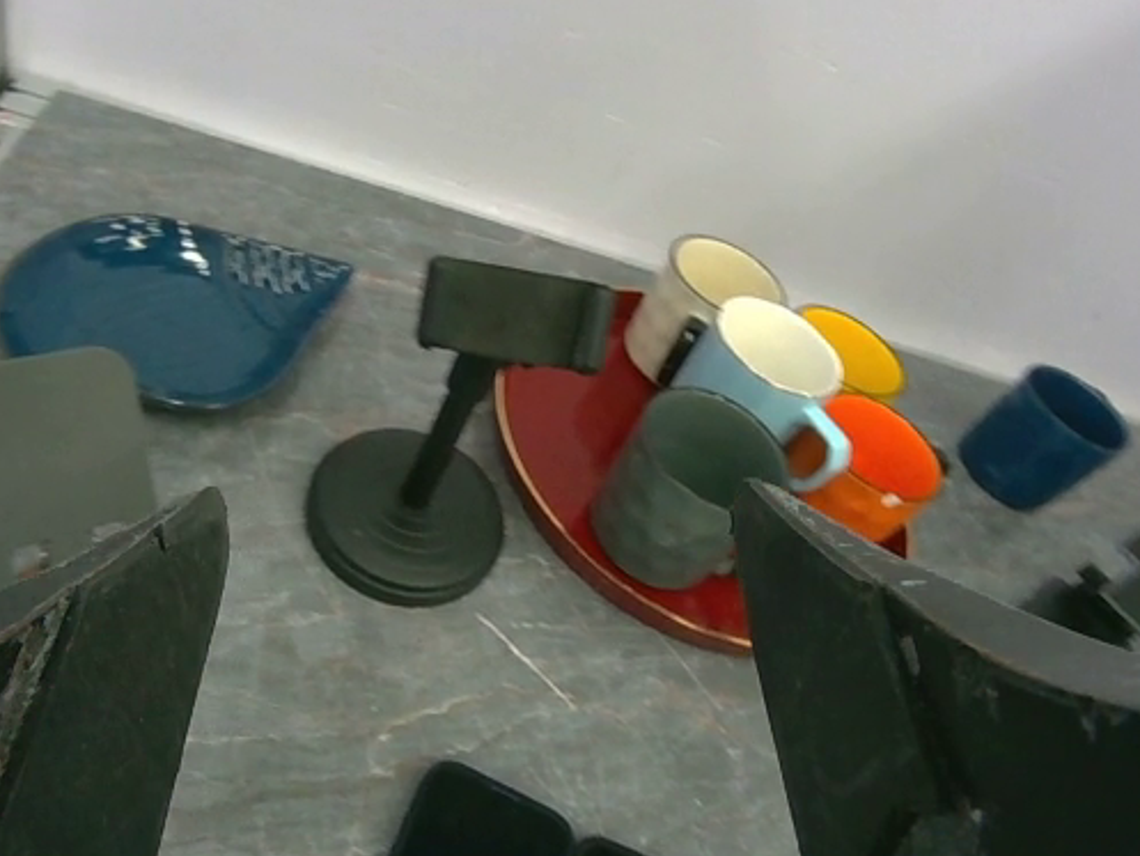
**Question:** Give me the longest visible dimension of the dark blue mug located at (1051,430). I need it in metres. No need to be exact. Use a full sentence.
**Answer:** The estimate for the length of the dark blue mug located at (1051,430) is 0.12 metres.

